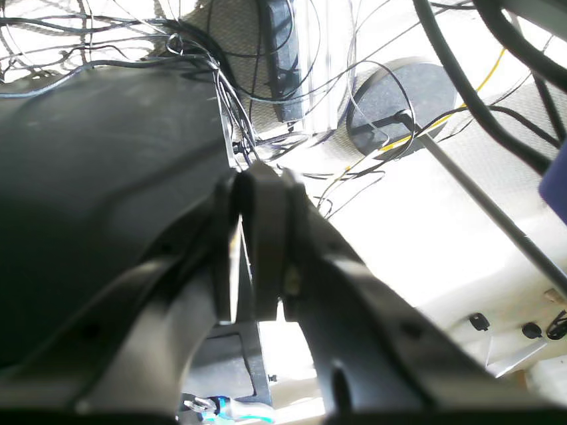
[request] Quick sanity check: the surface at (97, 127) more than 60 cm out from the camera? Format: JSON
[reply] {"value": false}
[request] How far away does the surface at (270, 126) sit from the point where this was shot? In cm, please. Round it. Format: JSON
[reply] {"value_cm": 69}
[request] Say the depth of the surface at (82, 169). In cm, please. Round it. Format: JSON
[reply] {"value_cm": 38}
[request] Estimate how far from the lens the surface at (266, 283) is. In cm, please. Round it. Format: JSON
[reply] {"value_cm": 10}
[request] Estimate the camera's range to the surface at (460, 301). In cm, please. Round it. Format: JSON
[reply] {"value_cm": 153}
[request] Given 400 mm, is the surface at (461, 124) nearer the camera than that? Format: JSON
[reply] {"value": false}
